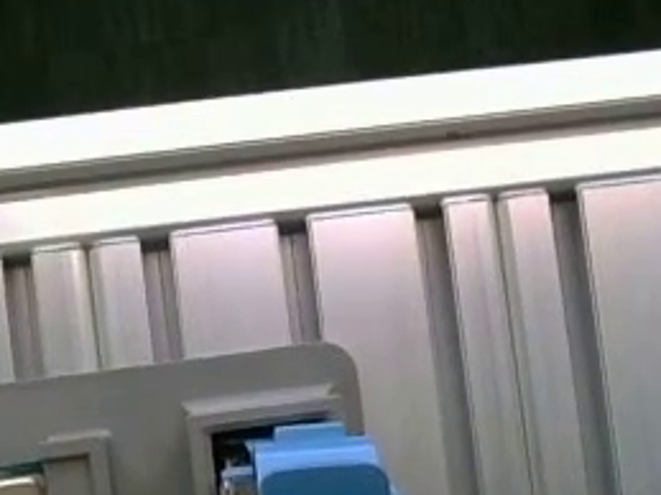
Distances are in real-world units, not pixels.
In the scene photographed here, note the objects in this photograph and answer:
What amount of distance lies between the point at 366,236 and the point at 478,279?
0.035 metres

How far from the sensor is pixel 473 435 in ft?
0.946

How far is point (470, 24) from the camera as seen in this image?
44.96 inches

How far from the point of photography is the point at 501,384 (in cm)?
29.3

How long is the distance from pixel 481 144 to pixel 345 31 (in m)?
0.847

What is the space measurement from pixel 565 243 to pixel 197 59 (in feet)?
2.793

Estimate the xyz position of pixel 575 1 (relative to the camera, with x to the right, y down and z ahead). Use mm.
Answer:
(268, -269, 1161)

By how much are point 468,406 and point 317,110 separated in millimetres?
95

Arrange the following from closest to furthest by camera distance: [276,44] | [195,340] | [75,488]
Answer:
[75,488] → [195,340] → [276,44]

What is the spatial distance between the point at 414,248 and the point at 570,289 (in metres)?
0.048

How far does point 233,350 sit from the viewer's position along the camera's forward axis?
285 millimetres

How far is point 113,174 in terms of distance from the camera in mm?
291

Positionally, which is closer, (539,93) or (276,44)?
(539,93)

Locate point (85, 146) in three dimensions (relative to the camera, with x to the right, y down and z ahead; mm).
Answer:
(-70, -28, 287)

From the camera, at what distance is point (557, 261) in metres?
0.300

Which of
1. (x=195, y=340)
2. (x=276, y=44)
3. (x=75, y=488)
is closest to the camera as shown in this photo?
(x=75, y=488)

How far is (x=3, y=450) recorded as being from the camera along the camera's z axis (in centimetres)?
26.7

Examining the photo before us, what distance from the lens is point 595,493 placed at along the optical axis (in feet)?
0.956

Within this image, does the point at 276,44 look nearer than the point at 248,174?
No

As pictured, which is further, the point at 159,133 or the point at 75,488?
the point at 159,133

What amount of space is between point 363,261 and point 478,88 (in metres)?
0.061

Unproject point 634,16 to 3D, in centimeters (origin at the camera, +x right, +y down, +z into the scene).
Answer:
(33.4, -25.3, 116.6)

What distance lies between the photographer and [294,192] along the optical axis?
0.294 metres
